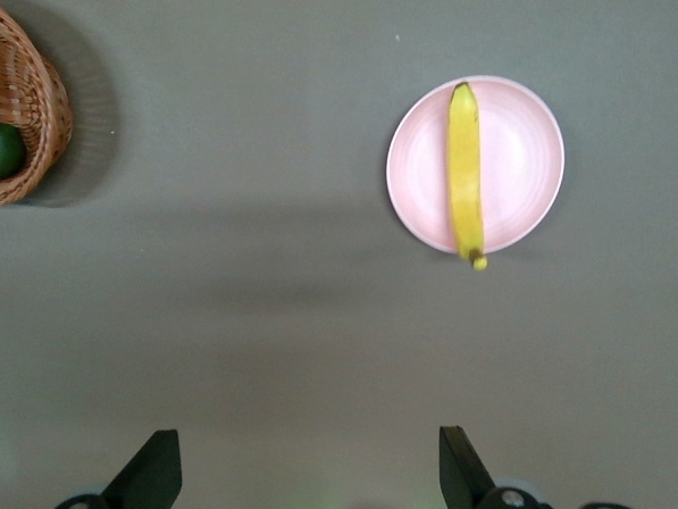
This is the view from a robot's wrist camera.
Please give the three-axis offset from the jaws to the banana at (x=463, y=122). right: 14.8 centimetres, up: 18.7 centimetres, forward: 33.0 centimetres
